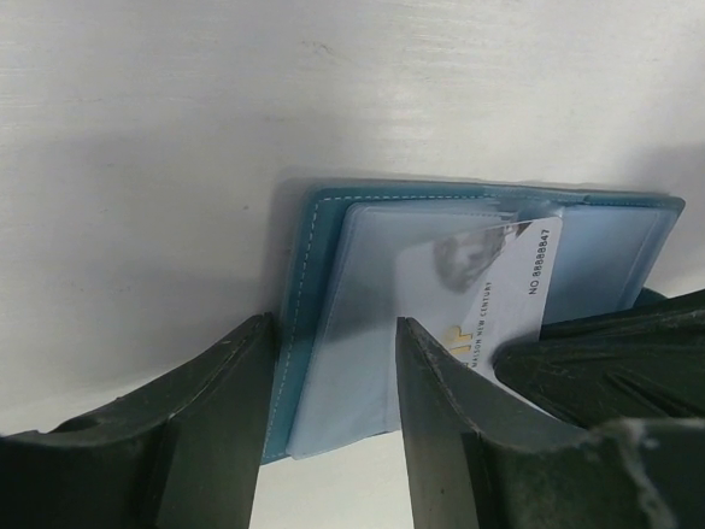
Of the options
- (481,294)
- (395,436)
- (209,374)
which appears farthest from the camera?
(395,436)

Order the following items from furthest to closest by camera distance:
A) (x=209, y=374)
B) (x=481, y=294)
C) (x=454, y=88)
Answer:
(x=481, y=294)
(x=454, y=88)
(x=209, y=374)

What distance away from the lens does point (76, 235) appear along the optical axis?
0.114m

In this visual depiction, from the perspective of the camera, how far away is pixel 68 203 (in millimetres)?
110

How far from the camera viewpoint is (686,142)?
18.6 centimetres

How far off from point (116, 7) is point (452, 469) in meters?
0.096

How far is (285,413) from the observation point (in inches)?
6.49

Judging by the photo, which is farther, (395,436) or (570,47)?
(395,436)

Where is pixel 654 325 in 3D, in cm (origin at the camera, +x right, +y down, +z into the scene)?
(9.9, 2.0, 16.9)

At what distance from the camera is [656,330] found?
170mm

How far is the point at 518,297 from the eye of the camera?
17.0 cm

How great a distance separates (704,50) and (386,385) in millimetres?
147

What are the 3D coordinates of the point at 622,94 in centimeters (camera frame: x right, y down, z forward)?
(8.3, -5.2, 16.1)

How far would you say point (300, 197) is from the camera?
0.435 feet

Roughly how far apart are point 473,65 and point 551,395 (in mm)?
113

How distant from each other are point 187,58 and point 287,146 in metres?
0.029

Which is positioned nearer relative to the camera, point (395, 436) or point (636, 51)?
point (636, 51)

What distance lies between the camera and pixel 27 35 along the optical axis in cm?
9.1

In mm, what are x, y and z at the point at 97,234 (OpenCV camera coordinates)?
(-57, -7, 116)

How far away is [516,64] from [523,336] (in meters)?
0.092

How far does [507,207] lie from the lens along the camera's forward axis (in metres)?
0.153

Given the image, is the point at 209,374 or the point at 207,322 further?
the point at 207,322

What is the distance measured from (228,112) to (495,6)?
70 millimetres
